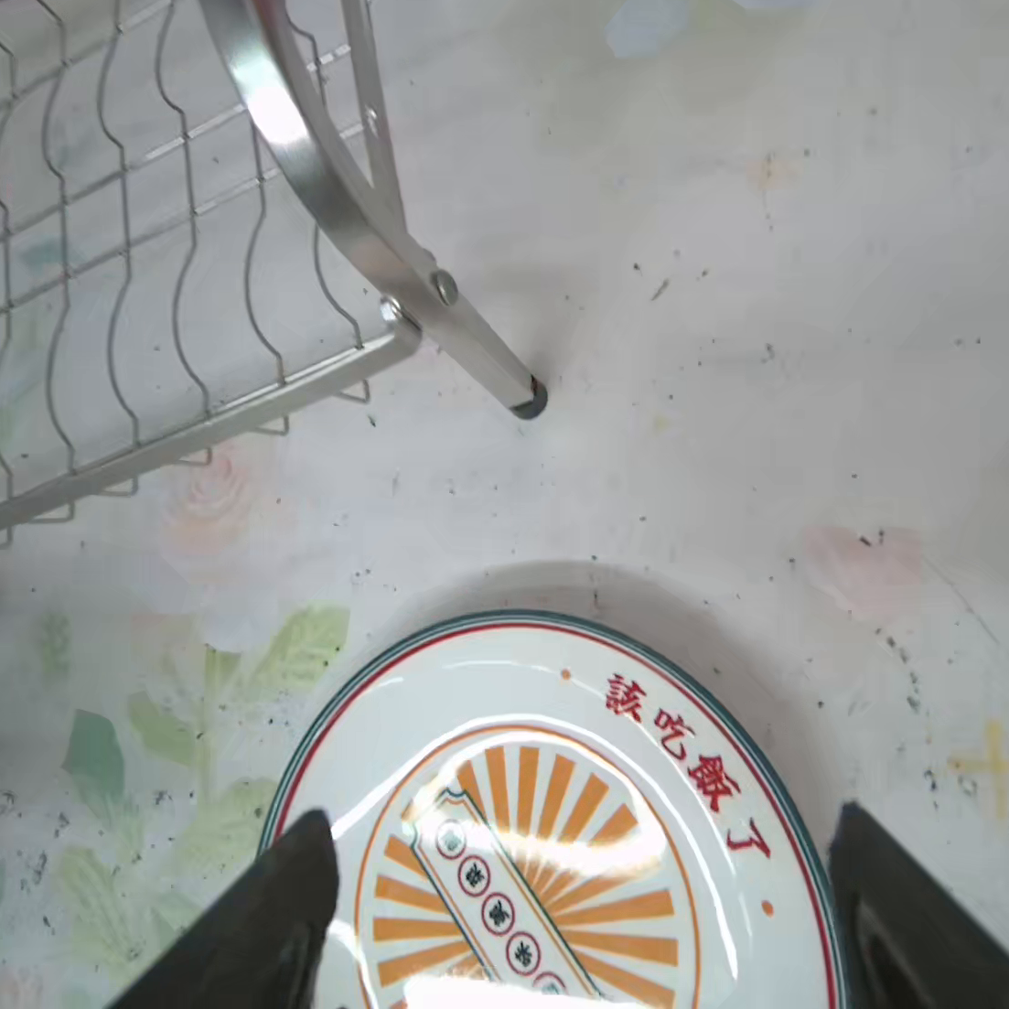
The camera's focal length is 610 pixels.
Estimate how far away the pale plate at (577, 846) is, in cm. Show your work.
True span ≈ 18.7 cm
Opposite edges: (271, 810), (794, 810)
Span in pixels = 794 − 271 = 523 px
Depth = focal length × true span / span in pixels = 610 × 18.7 / 523 = 21.8 cm
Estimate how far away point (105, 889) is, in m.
0.268
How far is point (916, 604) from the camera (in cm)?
20.5
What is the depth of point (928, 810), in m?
0.194
